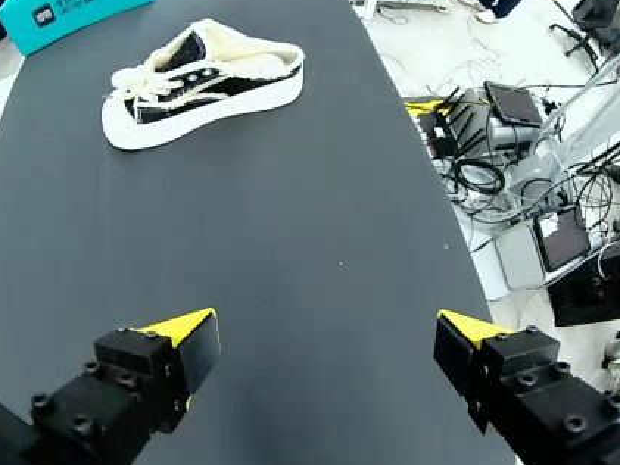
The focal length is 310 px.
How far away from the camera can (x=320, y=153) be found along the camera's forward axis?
346mm

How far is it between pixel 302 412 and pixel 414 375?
0.119 metres

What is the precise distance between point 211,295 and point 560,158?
1.114 metres

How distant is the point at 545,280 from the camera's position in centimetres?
80.2

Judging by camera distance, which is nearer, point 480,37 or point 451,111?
point 451,111

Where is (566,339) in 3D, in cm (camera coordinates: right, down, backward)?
(122.8, 56.1, -107.0)

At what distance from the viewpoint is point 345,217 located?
328mm

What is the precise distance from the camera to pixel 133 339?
3.08 inches

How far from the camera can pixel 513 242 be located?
3.035ft

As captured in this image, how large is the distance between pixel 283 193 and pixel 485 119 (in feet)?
3.223

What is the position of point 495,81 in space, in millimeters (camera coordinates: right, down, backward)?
(1101, -883, -1453)

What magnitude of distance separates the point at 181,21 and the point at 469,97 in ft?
3.420

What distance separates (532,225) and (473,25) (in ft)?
5.475

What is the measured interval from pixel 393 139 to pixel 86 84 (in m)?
0.476

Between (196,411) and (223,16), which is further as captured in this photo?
(223,16)

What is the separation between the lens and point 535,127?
930 millimetres

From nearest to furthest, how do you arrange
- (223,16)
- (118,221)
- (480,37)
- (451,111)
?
(118,221)
(223,16)
(451,111)
(480,37)

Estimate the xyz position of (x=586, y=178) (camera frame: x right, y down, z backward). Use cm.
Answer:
(118.0, -20.1, -92.5)

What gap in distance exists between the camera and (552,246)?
2.576 ft

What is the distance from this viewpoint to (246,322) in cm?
29.1

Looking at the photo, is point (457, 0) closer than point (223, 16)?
No

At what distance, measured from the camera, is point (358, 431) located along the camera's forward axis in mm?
268

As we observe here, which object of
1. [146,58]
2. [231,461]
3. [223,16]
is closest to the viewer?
[231,461]
